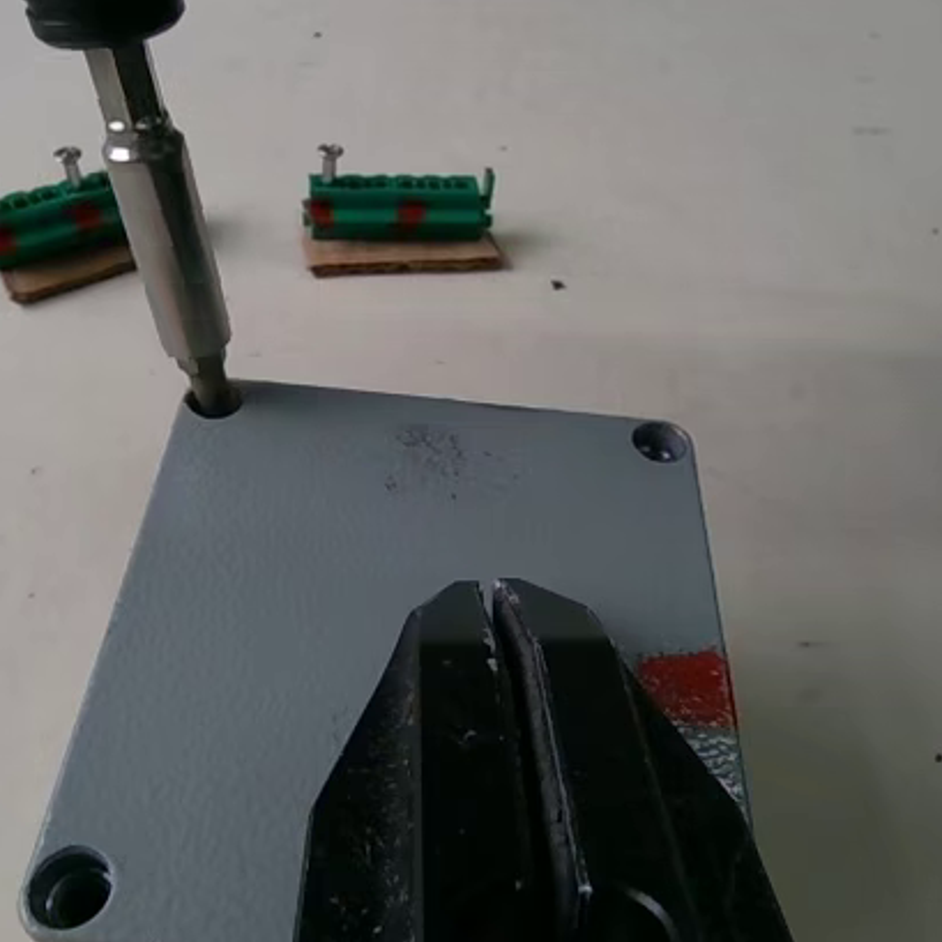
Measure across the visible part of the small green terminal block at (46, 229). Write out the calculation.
Real span ≈ 1.6 cm
Opposite edges: (37, 188), (52, 255)
Apparent span = √((52 − 37)² + (255 − 188)²) = 69 px
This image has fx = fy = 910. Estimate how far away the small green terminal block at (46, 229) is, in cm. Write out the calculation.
Distance from the camera = focal length × real span ÷ apparent span = 910 × 1.6 ÷ 69 = 21.1 cm
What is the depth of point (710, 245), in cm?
24.8
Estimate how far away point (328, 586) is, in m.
0.109
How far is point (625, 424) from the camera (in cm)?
12.8
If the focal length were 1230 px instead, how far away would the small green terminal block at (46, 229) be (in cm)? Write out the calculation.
Distance from the camera = focal length × real span ÷ apparent span = 1230 × 1.6 ÷ 69 = 28.5 cm
